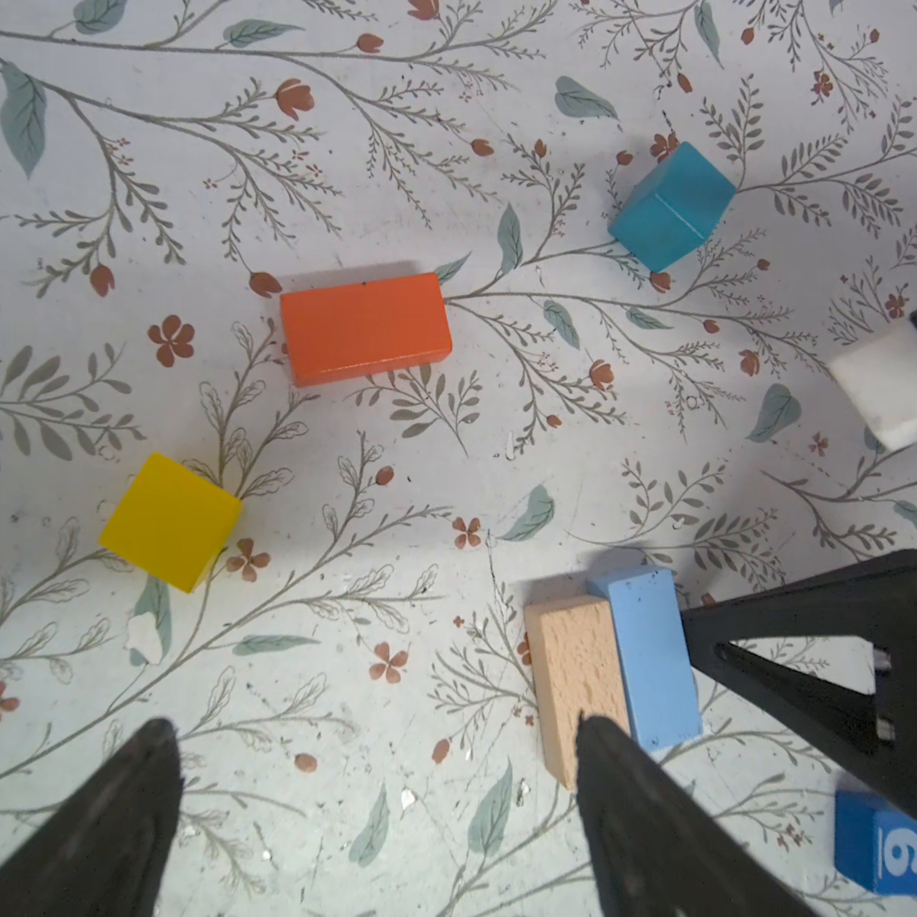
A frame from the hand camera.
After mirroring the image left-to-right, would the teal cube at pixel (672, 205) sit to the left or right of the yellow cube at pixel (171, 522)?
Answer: Left.
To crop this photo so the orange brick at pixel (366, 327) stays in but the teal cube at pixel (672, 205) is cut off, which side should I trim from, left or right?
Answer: Right.
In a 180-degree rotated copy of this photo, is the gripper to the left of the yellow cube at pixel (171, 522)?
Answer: Yes.
